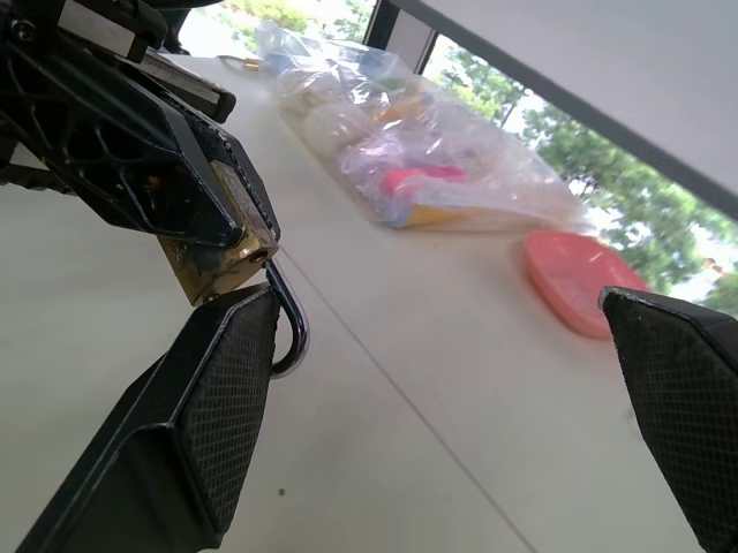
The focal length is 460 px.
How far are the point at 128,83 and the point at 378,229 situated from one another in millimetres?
375

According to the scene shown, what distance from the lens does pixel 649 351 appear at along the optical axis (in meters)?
0.082

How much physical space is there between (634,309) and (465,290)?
13.68 inches

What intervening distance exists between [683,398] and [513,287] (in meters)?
0.402

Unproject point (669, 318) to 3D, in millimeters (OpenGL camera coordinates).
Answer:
(53, -7, -78)

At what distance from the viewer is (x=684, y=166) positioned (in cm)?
55.6

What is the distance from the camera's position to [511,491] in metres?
0.278

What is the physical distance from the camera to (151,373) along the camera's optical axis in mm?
64

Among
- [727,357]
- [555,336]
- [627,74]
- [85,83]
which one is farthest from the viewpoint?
[627,74]

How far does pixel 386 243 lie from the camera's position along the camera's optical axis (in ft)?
1.466

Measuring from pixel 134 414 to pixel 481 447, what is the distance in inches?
10.95

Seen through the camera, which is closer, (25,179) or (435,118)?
(25,179)

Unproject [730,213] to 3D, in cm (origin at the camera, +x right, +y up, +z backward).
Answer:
(45.8, 7.8, -55.9)

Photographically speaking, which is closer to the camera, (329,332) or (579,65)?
(329,332)

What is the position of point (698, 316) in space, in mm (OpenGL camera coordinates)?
(56, -7, -75)

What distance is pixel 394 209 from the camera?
435mm

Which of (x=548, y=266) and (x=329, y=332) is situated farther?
(x=548, y=266)

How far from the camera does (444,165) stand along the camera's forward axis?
1.701 feet

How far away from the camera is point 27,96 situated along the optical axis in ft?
0.294

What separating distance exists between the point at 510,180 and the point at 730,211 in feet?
0.944

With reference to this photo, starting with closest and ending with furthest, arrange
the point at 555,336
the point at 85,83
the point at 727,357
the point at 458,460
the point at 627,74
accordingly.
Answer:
the point at 727,357 → the point at 85,83 → the point at 458,460 → the point at 555,336 → the point at 627,74

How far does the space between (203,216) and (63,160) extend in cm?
3.1

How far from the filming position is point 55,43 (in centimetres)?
9.2
